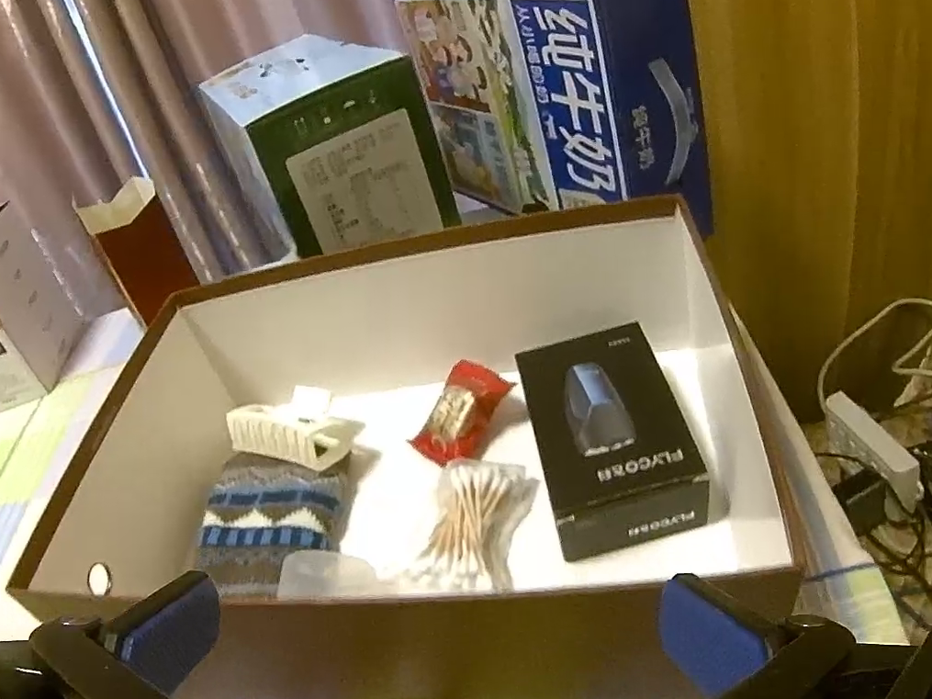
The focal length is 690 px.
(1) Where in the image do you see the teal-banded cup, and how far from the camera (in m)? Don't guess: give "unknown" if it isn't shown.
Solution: unknown
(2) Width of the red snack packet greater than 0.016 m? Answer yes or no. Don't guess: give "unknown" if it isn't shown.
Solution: yes
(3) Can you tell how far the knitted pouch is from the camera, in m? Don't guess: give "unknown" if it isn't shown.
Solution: roughly 0.395 m
